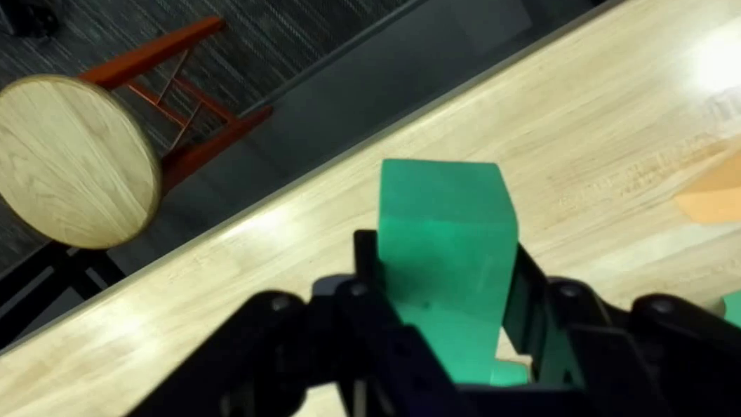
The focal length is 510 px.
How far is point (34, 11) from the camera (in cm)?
146.4
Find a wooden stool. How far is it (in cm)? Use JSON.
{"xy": [72, 164], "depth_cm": 92.2}
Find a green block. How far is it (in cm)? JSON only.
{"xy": [446, 234], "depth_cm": 14.1}
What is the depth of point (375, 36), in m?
1.359
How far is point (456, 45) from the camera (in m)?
1.337
